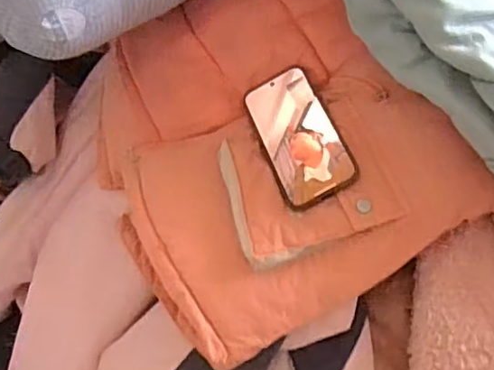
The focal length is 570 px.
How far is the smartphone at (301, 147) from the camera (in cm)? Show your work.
Opposite edges: (265, 82), (329, 196)
Real size across the line of sight ≈ 12.9 cm
Size in pixels = √((329 - 265)² + (196 - 82)²) = 131 px
Distance from the camera = focal length · real size / size in pixels = 570 · 12.9 / 131 = 56.1 cm
